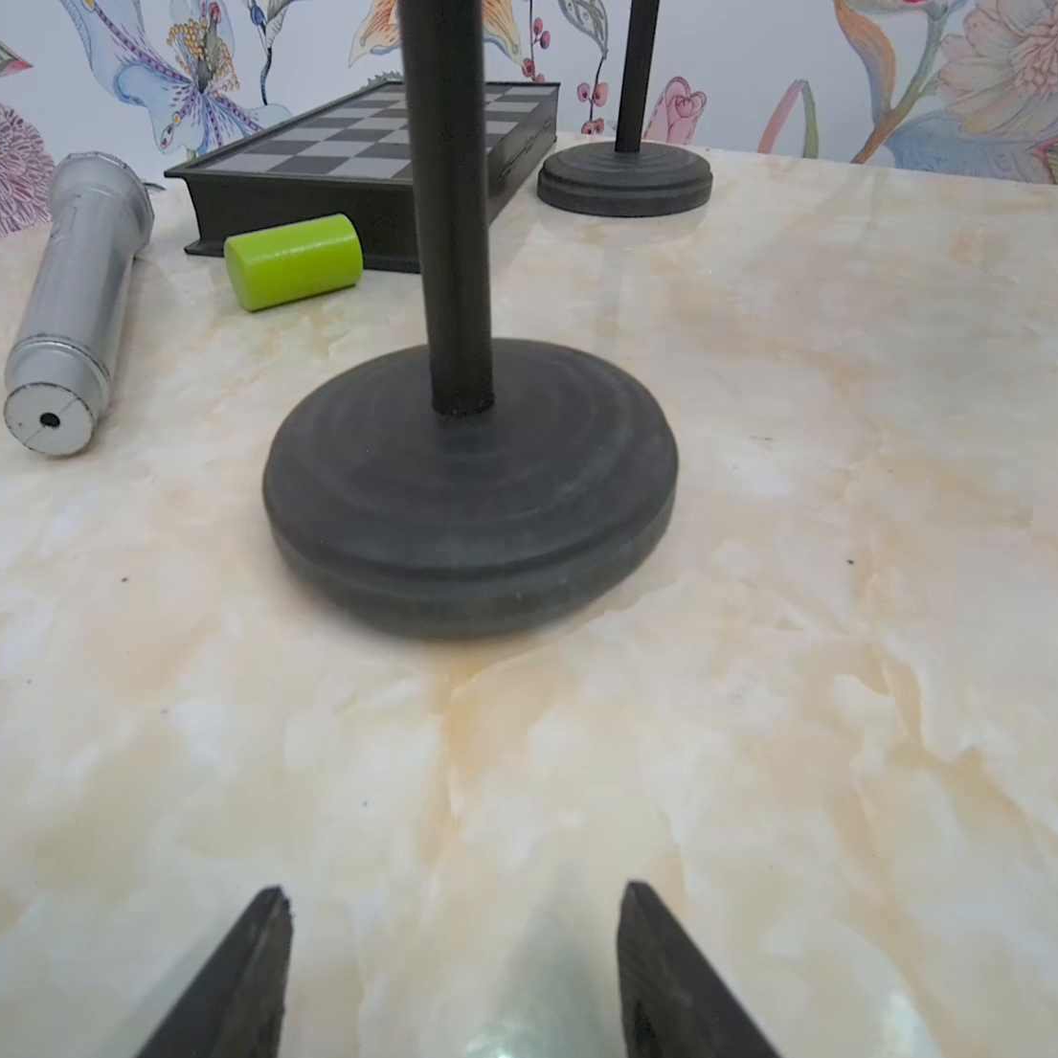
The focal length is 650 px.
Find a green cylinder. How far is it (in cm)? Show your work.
Location: (294, 261)
Edges: (229, 277), (360, 244)
Size in pixels = √((360 - 229)² + (277 - 244)²) = 135 px
Physical size ≈ 6.3 cm
Distance = focal length × physical size / size in pixels = 650 × 6.3 / 135 = 30.3 cm
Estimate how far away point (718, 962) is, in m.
0.107
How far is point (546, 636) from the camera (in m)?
0.159
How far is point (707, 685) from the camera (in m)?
0.147
